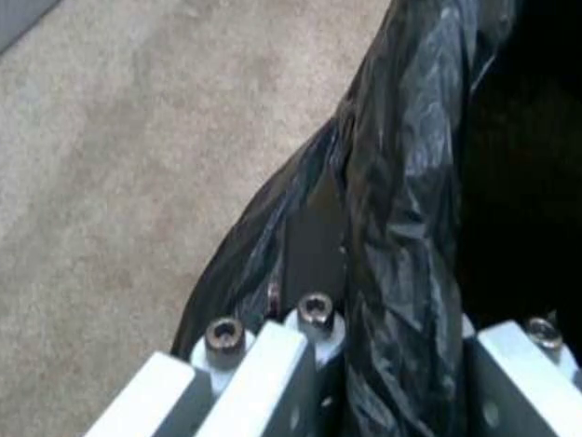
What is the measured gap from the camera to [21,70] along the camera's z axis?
1.778ft

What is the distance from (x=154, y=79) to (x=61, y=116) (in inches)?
4.50

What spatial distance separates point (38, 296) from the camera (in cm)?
41.5

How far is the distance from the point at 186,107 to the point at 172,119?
0.03 meters

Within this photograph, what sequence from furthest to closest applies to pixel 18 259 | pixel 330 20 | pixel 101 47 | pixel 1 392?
1. pixel 330 20
2. pixel 101 47
3. pixel 18 259
4. pixel 1 392

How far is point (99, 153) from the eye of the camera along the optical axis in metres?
0.51

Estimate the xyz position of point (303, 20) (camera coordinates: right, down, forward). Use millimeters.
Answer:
(21, -237, 721)

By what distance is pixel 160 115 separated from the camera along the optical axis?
55.4 centimetres

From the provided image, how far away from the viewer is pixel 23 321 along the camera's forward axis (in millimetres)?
401

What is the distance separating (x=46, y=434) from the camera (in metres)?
0.36

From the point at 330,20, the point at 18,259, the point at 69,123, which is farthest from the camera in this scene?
the point at 330,20

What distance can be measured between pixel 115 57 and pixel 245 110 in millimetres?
173

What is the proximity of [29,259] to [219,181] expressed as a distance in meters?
0.20

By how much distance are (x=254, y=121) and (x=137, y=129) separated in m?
0.14

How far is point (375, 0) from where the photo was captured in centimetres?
80.8

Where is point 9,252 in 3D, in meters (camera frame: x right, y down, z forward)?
(-0.259, 0.024, 0.429)

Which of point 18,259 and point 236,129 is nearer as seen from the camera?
point 18,259

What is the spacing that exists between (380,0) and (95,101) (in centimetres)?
51.5

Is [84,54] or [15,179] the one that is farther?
[84,54]

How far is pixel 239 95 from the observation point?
601 mm

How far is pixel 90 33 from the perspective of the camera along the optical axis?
598 millimetres

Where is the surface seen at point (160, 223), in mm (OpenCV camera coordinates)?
(-134, 4, 479)

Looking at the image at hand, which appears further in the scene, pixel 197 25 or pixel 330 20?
pixel 330 20
